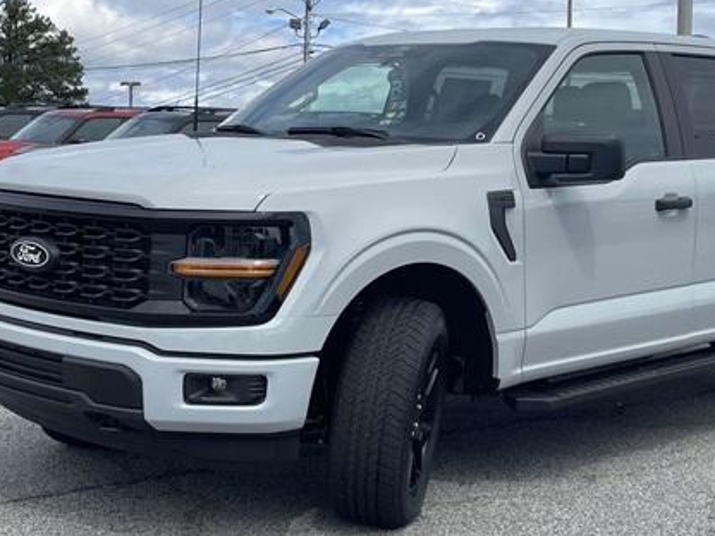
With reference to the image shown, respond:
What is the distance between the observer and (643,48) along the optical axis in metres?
5.96

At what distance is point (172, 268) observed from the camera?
4.27 m

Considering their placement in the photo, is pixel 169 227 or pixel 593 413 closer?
pixel 169 227

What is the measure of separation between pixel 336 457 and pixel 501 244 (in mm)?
1093

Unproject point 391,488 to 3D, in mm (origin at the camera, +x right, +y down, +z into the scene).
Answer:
(121, 796, 4488)

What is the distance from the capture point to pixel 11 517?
479 centimetres

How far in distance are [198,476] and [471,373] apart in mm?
1245

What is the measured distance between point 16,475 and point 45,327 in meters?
1.10

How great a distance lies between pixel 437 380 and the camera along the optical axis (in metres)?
4.82

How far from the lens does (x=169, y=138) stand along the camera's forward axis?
5512 mm

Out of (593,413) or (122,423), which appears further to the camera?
(593,413)

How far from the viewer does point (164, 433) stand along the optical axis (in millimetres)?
4323

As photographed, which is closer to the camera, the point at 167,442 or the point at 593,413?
the point at 167,442

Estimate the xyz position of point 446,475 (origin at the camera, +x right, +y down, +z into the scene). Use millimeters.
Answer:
(391, 915, 5481)

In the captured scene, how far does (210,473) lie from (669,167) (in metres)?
2.52

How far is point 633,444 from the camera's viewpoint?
20.0ft

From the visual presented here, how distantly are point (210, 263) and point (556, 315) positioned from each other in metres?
1.66

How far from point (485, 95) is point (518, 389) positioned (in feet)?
4.16

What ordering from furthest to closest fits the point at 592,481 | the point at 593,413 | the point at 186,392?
1. the point at 593,413
2. the point at 592,481
3. the point at 186,392

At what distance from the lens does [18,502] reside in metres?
4.99

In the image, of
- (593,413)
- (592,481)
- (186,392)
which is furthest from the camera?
(593,413)

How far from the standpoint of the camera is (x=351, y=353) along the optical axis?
4.50 m

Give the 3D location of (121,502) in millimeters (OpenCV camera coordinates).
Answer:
(-932, 928, 4986)
